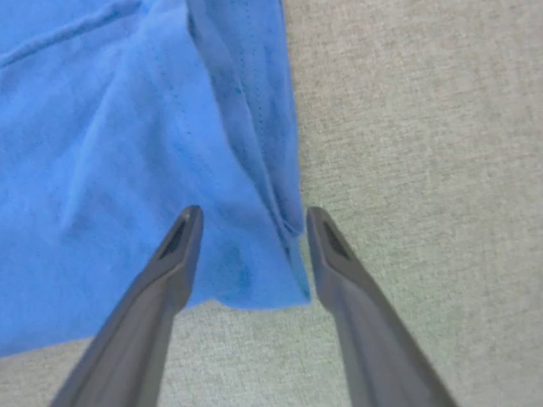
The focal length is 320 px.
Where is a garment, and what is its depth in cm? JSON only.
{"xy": [27, 173], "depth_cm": 11.9}
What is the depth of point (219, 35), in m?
0.111
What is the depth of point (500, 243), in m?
0.114
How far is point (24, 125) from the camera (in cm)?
11.8
